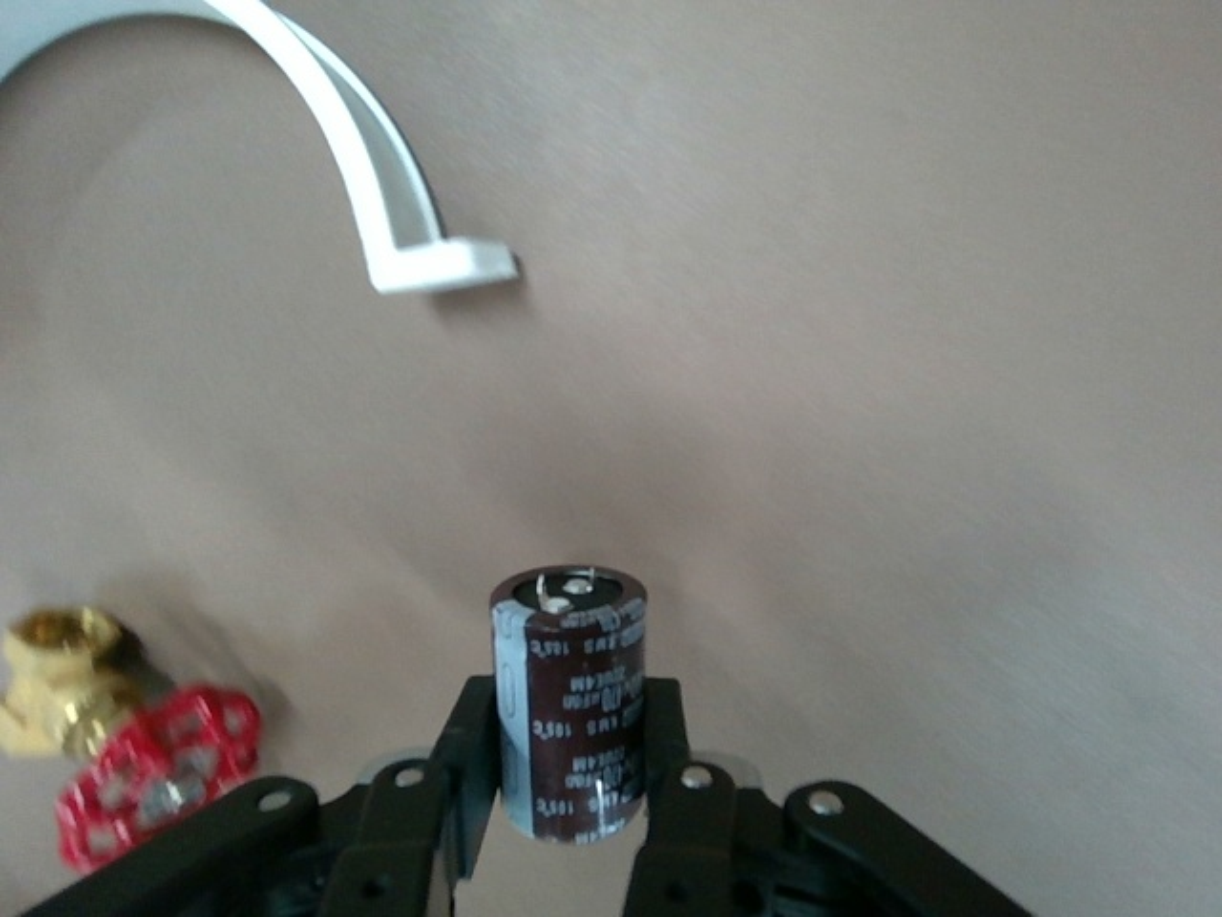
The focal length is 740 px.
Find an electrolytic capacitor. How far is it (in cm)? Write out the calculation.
Location: (569, 698)
Edges: (568, 566), (568, 841)
Span in the image = 841 - 566 = 275 px
Actual span ≈ 5.2 cm
Distance = focal length × actual span / span in the image = 740 × 5.2 / 275 = 14.0 cm
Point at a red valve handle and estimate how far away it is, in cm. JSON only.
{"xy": [157, 776], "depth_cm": 18.2}
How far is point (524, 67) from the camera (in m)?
0.176
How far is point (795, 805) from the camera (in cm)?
11.0
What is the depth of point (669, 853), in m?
0.093
